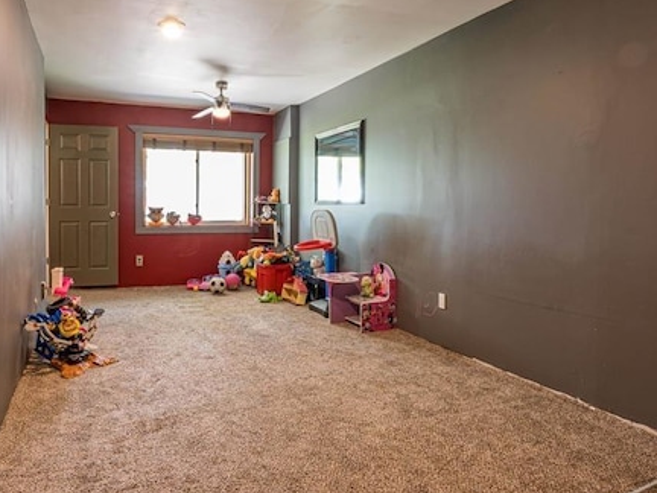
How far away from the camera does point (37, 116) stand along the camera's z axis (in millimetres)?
3504

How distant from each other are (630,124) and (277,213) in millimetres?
4561

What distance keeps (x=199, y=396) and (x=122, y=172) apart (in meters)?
4.15

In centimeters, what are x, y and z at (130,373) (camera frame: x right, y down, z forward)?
(-126, 80, 293)

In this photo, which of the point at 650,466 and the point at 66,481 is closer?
the point at 66,481

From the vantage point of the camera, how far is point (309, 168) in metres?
5.95

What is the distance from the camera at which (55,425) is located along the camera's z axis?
222 centimetres

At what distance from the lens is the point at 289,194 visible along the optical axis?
246 inches

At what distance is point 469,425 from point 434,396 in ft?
1.18

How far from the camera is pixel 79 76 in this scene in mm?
4615

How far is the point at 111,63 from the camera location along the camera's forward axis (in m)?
4.19

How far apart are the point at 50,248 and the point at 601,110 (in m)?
5.64

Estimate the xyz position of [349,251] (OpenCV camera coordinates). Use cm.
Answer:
(19, 5, 516)

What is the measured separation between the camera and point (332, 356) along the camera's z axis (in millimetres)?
3448

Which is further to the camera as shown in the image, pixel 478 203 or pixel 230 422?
pixel 478 203

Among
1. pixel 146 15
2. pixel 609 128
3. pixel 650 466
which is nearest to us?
pixel 650 466

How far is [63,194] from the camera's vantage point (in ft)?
18.2

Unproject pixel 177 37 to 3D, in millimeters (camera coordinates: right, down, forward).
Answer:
(-1195, -1650, 3549)

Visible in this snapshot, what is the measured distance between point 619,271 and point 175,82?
4327 mm

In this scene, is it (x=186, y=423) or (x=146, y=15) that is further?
(x=146, y=15)

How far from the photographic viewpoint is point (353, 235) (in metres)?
5.06

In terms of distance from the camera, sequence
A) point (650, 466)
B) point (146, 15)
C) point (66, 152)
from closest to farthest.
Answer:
point (650, 466) → point (146, 15) → point (66, 152)

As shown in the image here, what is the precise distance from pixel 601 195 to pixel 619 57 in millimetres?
719
